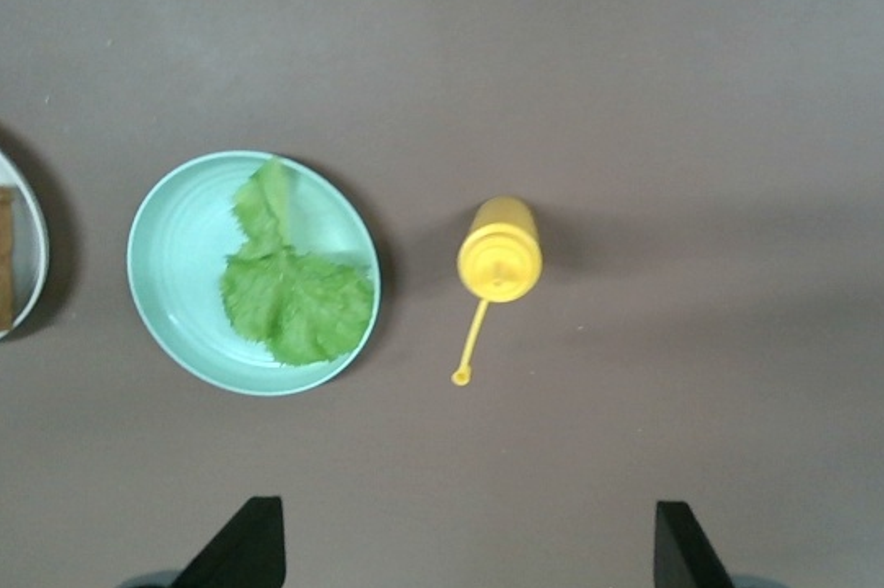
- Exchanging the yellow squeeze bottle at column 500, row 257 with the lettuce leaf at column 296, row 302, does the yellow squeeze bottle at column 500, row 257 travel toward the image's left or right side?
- Left.
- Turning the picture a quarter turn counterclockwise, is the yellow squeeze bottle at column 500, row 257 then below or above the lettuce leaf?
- Above.
